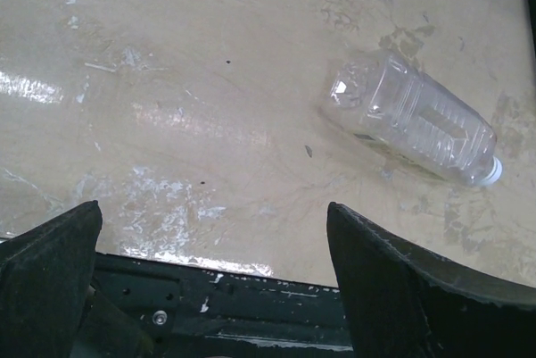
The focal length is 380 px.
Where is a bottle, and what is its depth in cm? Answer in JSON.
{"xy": [387, 103], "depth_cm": 36.5}
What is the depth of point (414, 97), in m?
0.369
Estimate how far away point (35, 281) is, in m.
0.095
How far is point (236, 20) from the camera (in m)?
0.384
